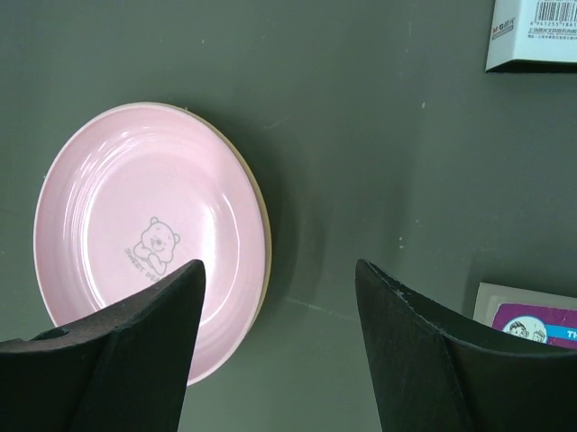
For alignment with the white box near column 534, row 31, the direction of travel is right.
The camera is separated from the white box near column 534, row 31 by 18 centimetres.
